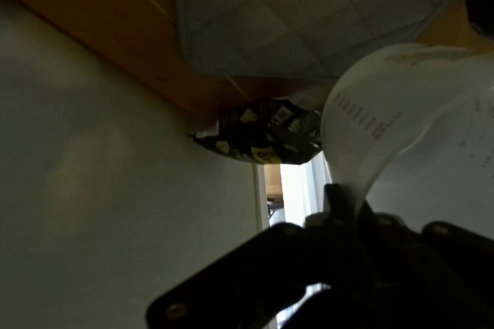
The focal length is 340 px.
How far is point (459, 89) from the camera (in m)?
0.12
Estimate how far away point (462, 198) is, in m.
0.20
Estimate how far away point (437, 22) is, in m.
0.28
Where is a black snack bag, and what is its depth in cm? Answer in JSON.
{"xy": [265, 132], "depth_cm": 39.4}
